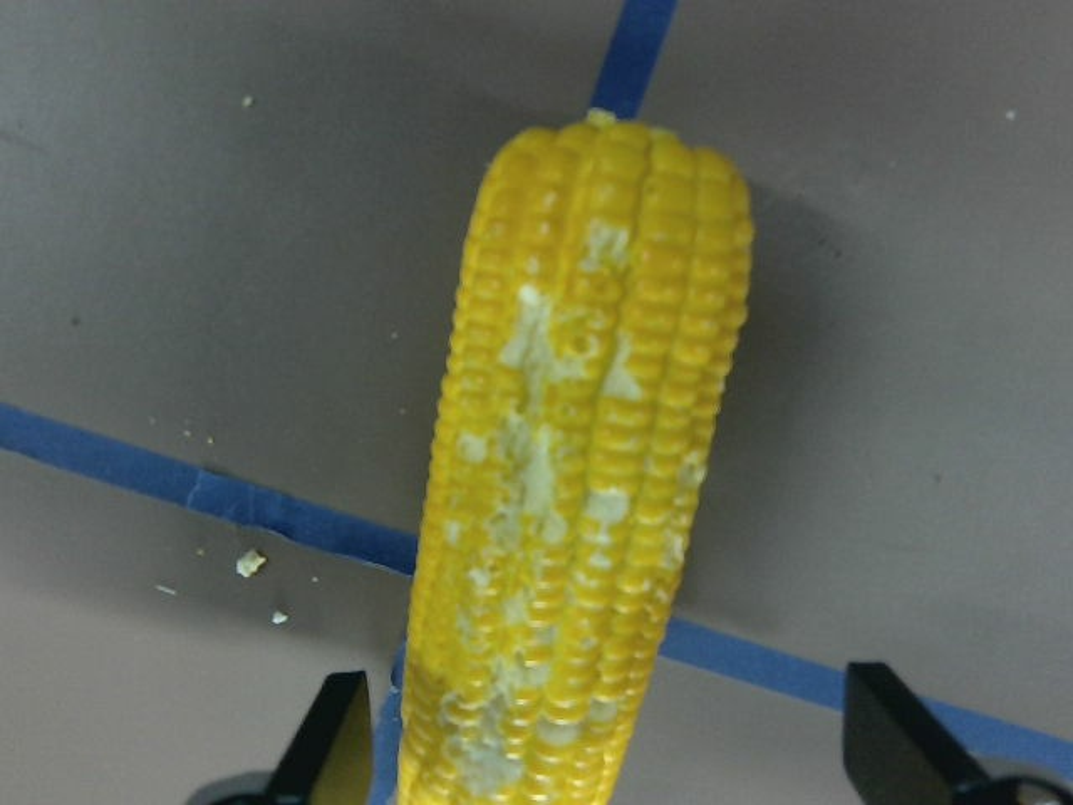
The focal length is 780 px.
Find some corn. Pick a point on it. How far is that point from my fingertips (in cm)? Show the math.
Where the fingertips would meet: pixel (601, 684), depth ≈ 16.0 cm
Corn: pixel (601, 306), depth ≈ 11.9 cm
Ahead = object depth - fingertip depth = 11.9 - 16.0 = -4.1 cm
Right of the fingertips ≈ -0.3 cm
Down from the fingertips ≈ -7.3 cm
Distance = sqrt(ahead^2 + right^2 + down^2) = sqrt((-4.1)^2 + (-0.3)^2 + (-7.3)^2) = 8.4 cm
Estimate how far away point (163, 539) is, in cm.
17.3
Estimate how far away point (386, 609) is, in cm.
17.9
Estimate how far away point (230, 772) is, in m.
0.18
